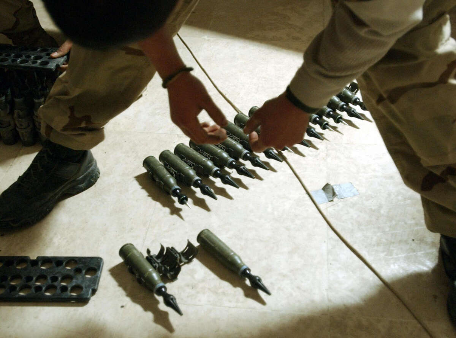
### Sanity check: how long is the piece of tape on floor really?
[A] 0.03m
[B] 0.12m
[C] 0.06m
B

### open gripper how much for the piece of tape on floor?
[A] 0.02m
[B] 0.04m
B

### Can u tell how long the black wristband at [298, 102] is
[A] 0.12m
[B] 0.07m
[C] 0.19m
[D] 0.32m
B

### Distance from the piece of tape on floor at [334, 192] to the row of ammunition rounds at [225, 155]?
[A] 0.55m
[B] 0.32m
[C] 0.96m
B

### the black wristband at [298, 102] or the piece of tape on floor nearer to camera
[A] the black wristband
[B] the piece of tape on floor
A

